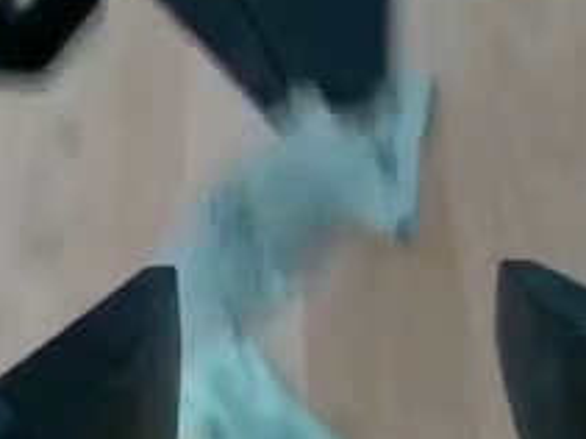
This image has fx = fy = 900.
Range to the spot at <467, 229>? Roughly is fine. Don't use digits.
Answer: Two hundred sixty-six millimetres
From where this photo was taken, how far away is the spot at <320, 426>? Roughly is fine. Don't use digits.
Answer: Two hundred fifty-six millimetres
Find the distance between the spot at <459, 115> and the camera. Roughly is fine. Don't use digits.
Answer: Two hundred eighty-five millimetres
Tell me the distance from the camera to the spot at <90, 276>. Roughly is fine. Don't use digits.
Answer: Three hundred thirteen millimetres
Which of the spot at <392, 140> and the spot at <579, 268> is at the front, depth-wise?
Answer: The spot at <579, 268>
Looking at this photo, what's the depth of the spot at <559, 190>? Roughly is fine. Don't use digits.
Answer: Two hundred sixty millimetres
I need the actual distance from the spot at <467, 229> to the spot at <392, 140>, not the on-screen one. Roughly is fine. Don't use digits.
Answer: Forty-two millimetres
